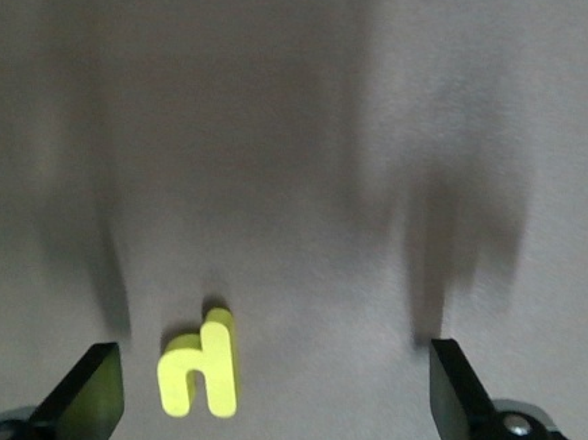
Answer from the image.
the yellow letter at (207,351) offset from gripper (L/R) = 0.8 inches left.
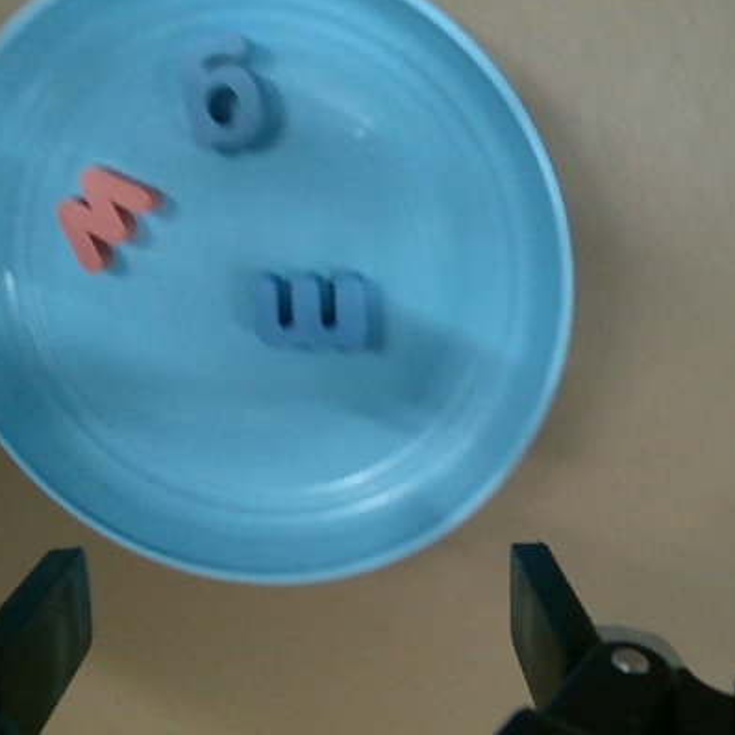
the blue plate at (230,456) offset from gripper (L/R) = 1.1 inches left.
